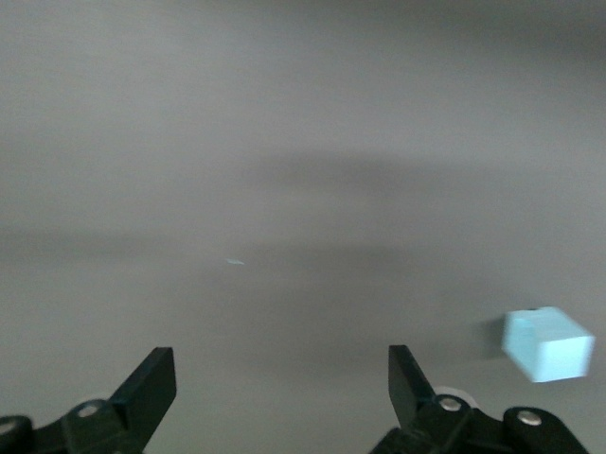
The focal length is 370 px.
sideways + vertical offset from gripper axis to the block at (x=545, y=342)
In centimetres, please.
Right by 28.2 centimetres, down by 8.6 centimetres
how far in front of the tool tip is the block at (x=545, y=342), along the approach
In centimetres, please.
24.2 centimetres
